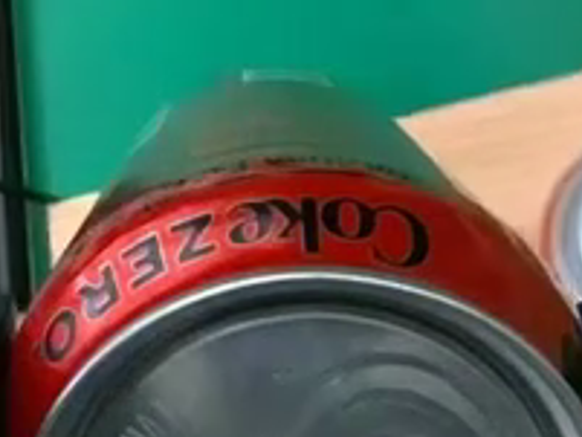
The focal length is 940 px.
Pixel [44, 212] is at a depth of 485 mm.
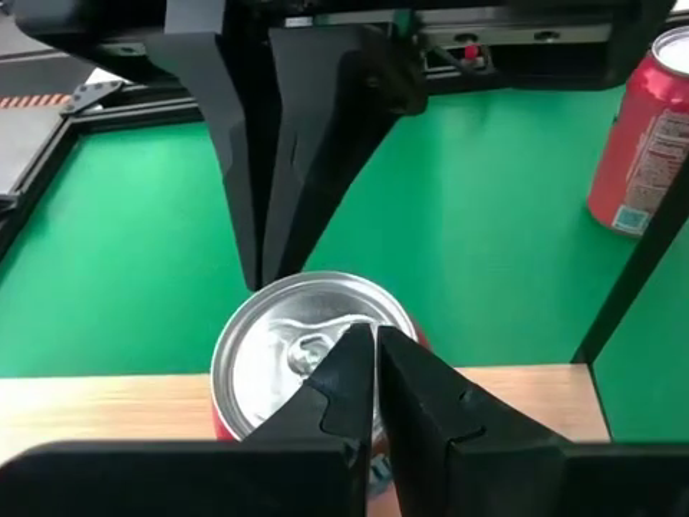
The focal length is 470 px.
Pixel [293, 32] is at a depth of 117 mm.
